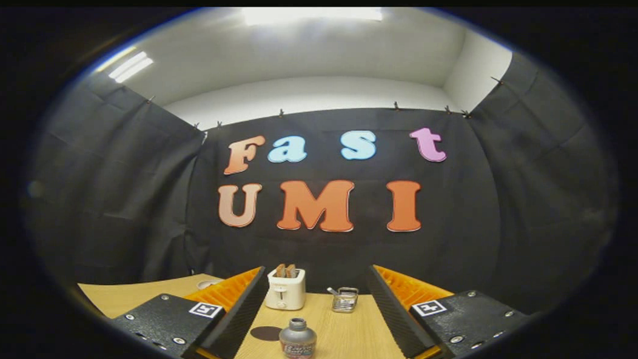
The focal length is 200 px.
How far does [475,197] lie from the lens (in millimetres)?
768

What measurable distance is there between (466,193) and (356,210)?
1.884ft

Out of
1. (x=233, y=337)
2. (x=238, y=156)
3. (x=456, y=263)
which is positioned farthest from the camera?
(x=238, y=156)

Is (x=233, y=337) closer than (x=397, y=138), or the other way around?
(x=233, y=337)

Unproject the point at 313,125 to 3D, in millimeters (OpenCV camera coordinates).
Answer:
(-29, -333, 1038)

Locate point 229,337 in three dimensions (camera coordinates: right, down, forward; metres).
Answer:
(-0.040, 0.079, 0.053)

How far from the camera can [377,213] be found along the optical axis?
82.4cm

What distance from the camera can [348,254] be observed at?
2.594ft

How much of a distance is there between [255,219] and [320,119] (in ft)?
2.261

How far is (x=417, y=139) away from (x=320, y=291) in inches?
37.68

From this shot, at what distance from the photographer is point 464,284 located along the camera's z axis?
0.638 meters

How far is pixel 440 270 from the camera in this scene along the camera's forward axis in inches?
27.15

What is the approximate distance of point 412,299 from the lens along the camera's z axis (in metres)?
0.081

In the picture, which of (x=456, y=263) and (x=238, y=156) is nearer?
(x=456, y=263)

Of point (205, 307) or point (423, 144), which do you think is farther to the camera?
point (423, 144)

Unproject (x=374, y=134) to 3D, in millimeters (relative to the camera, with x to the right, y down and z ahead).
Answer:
(277, -261, 952)

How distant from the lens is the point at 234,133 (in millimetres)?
1148

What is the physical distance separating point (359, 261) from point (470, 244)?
1.890 ft

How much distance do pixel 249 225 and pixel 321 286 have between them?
49.5cm

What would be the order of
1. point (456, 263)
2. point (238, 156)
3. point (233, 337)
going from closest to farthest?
point (233, 337)
point (456, 263)
point (238, 156)

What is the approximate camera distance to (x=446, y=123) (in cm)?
91.4

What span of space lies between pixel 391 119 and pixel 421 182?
406 mm

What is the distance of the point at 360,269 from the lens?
75.8cm
